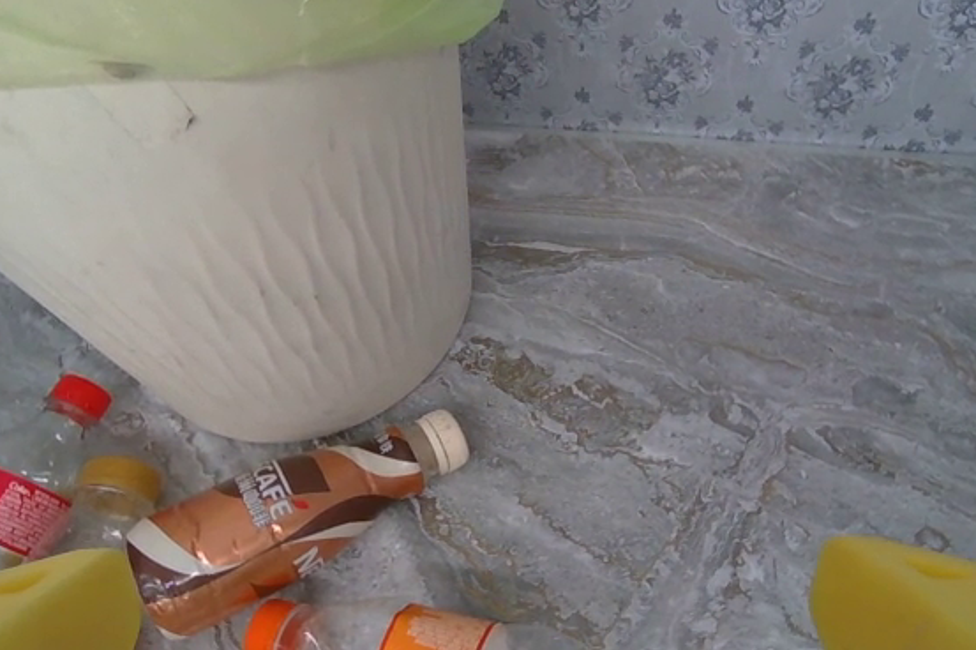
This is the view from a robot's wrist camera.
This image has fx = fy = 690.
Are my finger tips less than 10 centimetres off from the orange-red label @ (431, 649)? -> No.
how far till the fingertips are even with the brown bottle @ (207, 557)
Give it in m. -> 0.158
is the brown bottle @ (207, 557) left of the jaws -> Yes.
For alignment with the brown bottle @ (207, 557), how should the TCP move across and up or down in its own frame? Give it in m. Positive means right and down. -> -0.114, 0.153
